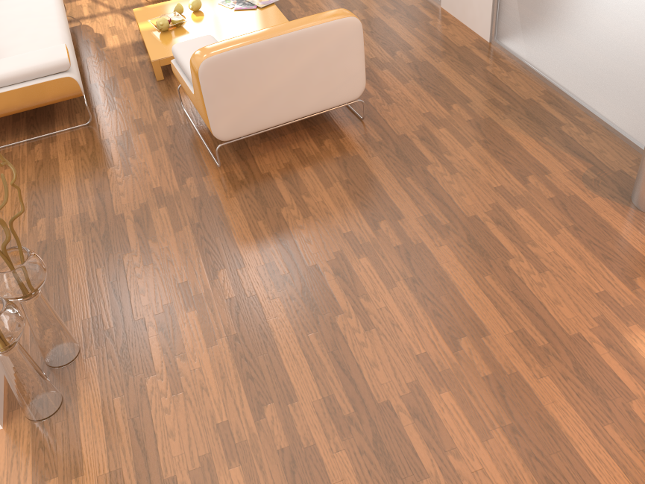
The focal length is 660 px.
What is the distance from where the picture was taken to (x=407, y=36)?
466 cm

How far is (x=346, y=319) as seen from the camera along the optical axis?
2.73 m

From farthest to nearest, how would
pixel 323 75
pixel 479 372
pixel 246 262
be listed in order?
pixel 323 75, pixel 246 262, pixel 479 372

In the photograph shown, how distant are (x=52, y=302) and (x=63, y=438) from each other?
2.50 feet

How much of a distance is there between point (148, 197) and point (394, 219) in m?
1.32

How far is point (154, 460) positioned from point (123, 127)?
7.87 feet

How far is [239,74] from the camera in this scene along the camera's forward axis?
3.34m

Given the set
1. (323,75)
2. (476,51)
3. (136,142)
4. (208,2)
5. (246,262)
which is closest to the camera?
(246,262)

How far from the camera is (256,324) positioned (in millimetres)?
2760

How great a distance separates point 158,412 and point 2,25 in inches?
134

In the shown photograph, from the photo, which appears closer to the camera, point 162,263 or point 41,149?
point 162,263

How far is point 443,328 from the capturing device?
265cm

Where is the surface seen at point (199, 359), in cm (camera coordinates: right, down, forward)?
(-50, 47, 264)

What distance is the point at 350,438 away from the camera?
2.31 meters

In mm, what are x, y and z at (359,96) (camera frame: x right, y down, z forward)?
(204, -814, 3727)

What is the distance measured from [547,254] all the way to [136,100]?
2817 mm

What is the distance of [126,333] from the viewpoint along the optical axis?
279cm

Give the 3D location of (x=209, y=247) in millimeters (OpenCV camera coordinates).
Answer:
(-539, 29, 3155)

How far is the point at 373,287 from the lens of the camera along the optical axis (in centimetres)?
286

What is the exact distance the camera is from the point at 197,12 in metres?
4.97

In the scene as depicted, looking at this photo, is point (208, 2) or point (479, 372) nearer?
point (479, 372)

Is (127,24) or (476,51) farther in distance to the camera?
(127,24)

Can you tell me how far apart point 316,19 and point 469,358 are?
190 centimetres
